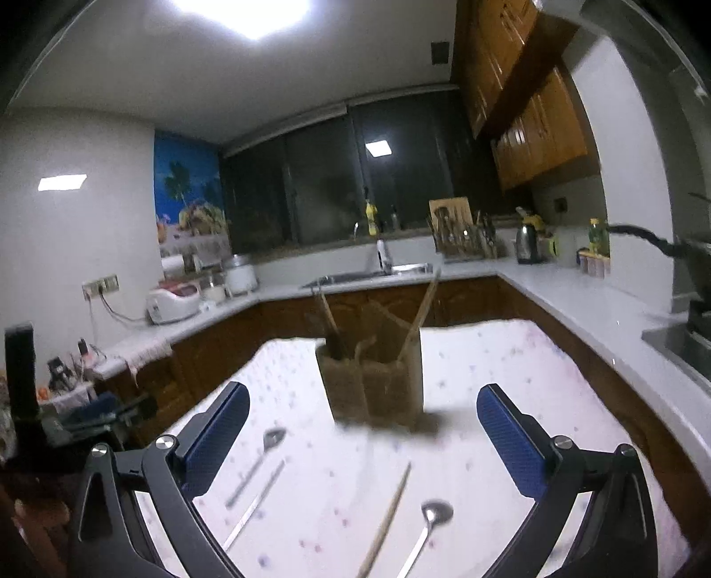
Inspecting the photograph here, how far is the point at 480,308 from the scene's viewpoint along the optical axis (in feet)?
4.594

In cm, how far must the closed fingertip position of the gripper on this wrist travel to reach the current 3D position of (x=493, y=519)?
24.8

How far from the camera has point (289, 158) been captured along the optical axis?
7.087 feet

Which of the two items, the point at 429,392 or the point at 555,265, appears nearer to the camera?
the point at 429,392

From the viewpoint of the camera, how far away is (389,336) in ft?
1.410

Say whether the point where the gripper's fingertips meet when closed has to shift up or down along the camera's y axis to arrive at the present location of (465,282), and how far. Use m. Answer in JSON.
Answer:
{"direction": "up", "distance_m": 0.153}

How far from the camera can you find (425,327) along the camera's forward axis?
1492 mm

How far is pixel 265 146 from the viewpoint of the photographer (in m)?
2.167

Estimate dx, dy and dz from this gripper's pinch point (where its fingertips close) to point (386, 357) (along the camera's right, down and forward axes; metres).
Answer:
(0.040, 0.048, 0.306)

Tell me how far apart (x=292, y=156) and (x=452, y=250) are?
5.320ft

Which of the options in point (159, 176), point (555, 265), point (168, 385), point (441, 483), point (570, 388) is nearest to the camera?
point (441, 483)

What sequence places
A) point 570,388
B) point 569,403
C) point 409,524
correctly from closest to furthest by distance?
point 409,524 → point 569,403 → point 570,388

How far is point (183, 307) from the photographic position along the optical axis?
1.306 metres

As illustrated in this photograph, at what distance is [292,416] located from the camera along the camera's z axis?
471 millimetres

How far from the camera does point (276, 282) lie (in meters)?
2.270

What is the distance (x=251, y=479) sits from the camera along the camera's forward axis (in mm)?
315

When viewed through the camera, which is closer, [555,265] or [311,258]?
[555,265]

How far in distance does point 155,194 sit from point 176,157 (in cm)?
42.8

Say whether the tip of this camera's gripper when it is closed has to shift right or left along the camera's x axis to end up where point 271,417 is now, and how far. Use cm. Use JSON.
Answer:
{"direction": "left", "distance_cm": 17.2}

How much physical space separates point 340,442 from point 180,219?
2192 millimetres

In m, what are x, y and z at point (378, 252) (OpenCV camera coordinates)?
(0.120, -0.364, 1.892)

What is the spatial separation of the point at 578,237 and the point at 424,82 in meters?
1.658

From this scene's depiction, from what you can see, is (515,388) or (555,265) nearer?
(515,388)

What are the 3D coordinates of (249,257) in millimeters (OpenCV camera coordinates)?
(-869, -369, 2000)

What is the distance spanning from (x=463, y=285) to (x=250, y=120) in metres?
2.188

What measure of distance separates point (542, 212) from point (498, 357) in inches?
67.01

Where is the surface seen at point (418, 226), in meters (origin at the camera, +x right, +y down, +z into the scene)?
(0.443, -0.599, 2.020)
